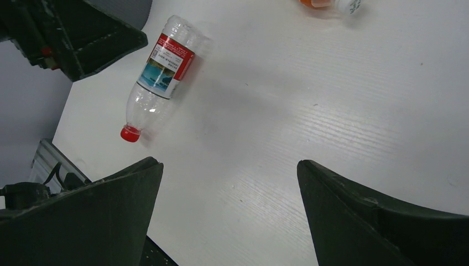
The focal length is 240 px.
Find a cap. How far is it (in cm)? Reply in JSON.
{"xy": [129, 132], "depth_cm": 41.9}
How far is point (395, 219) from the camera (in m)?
0.060
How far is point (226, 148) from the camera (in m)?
0.364
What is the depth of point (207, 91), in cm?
39.8
